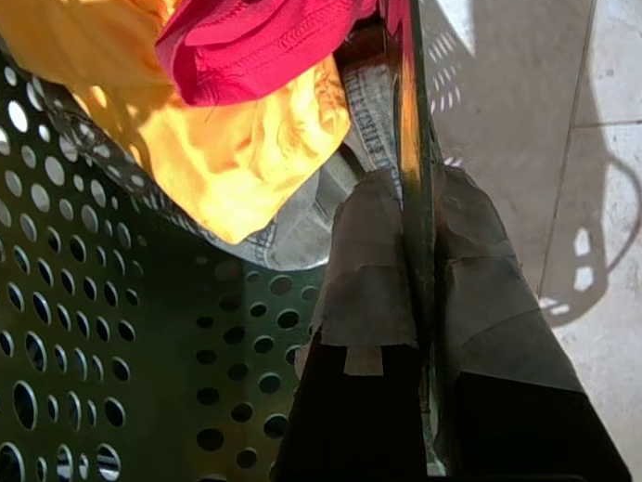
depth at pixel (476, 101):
48.5cm
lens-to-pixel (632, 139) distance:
50.8cm
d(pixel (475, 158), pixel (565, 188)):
9.6cm
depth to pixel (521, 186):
53.7cm
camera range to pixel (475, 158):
51.7cm
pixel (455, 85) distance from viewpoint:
47.6cm
